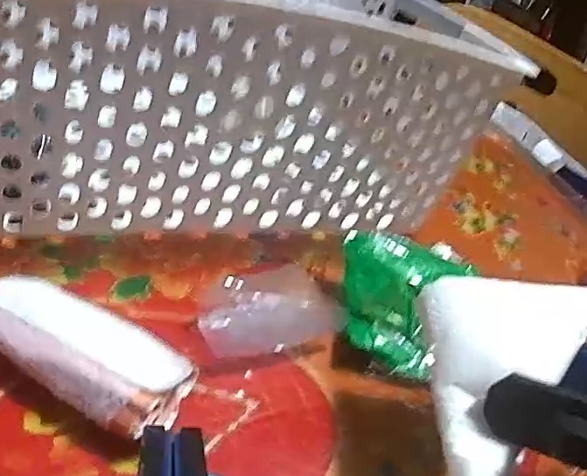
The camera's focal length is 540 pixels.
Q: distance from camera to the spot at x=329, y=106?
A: 0.213m.
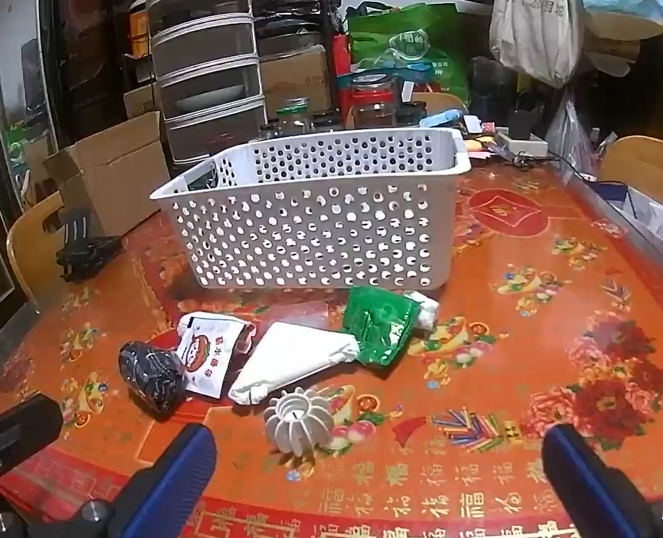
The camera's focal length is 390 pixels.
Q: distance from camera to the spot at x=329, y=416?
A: 0.222m.
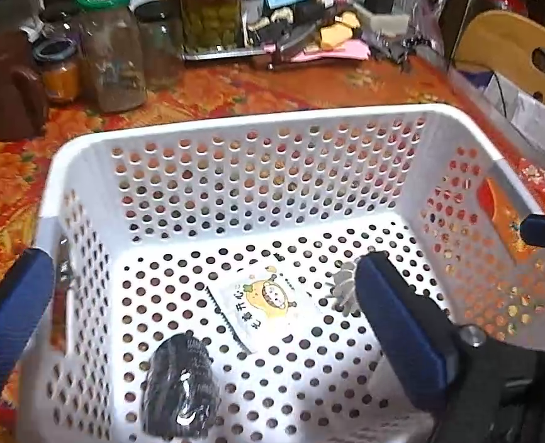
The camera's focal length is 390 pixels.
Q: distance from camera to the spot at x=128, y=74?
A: 0.393m.
